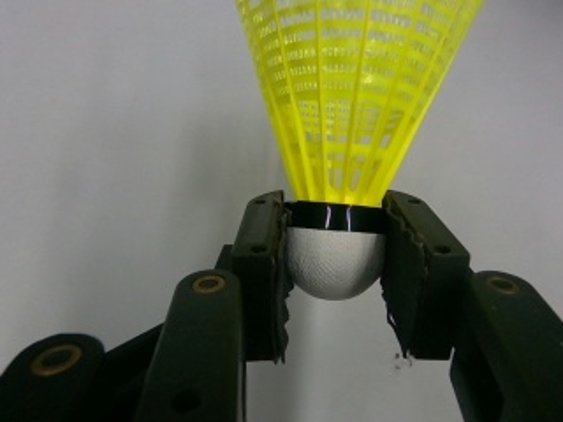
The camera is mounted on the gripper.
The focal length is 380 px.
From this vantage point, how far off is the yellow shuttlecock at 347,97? approx. 0.071 meters
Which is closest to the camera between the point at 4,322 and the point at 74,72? the point at 4,322
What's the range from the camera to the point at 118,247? approx. 0.157 meters
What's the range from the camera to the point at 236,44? approx. 0.181 meters
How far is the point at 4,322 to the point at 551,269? approx. 0.220 meters
